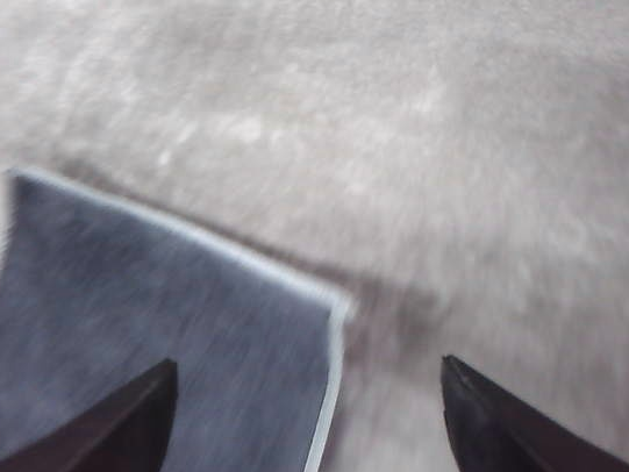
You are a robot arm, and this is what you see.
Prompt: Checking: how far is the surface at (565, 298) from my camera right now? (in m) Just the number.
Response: 0.168

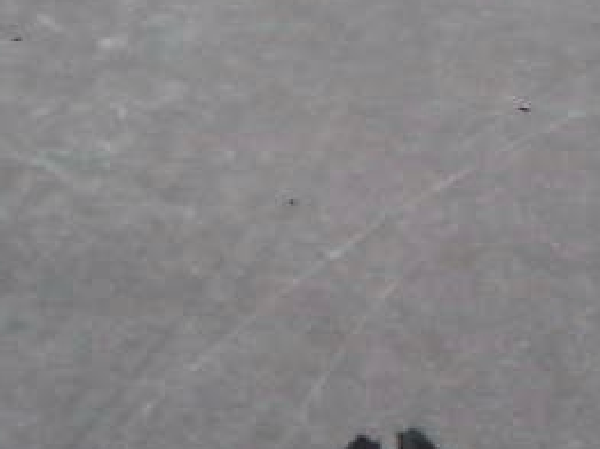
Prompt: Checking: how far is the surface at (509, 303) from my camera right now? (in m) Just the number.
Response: 0.331

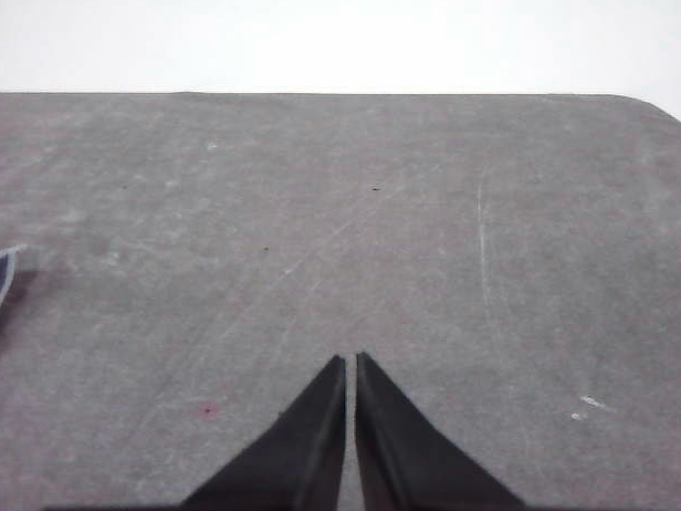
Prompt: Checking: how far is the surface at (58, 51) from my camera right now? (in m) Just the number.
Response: 0.664

